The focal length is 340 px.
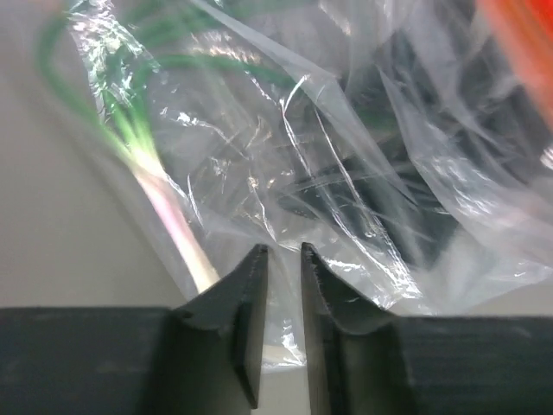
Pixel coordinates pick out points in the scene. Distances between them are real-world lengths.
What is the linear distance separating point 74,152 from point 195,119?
2.66 inches

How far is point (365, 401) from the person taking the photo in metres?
0.047

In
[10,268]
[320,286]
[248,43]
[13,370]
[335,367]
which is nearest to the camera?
[13,370]

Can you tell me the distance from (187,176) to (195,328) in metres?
0.156

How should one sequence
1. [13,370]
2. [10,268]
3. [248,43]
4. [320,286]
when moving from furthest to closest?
[248,43] → [10,268] → [320,286] → [13,370]

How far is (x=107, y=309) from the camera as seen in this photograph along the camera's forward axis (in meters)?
0.035

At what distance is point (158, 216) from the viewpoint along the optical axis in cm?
18.7

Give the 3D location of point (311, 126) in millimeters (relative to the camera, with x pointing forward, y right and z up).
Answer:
(203, 18, 49)

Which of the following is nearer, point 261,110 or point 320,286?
point 320,286

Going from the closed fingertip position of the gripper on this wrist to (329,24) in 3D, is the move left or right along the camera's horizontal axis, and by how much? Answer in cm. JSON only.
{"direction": "right", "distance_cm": 3.0}

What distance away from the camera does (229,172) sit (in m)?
0.192

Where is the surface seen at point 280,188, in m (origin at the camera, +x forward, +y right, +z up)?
(0.199, 0.000, 0.011)

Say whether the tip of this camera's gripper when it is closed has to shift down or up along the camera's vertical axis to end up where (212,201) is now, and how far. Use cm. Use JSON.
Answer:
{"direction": "up", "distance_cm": 2.3}

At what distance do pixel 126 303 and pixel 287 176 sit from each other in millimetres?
114

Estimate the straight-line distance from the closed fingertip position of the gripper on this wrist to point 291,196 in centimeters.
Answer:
5.9

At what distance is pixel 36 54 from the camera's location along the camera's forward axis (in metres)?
0.181

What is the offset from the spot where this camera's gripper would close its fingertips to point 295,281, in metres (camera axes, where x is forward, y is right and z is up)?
(0.057, 0.008, -0.026)

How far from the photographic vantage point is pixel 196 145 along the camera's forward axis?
0.624 ft

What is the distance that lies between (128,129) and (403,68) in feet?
0.506

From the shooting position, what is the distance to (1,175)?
0.171m

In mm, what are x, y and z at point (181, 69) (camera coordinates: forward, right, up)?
(193, -57, 80)

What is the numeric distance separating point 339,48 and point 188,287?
170 millimetres

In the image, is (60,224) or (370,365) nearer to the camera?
(370,365)

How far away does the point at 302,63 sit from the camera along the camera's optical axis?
20.6cm

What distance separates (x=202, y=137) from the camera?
7.54 inches

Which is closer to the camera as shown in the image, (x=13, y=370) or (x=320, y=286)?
(x=13, y=370)

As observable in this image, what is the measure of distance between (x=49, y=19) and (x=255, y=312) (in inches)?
7.86
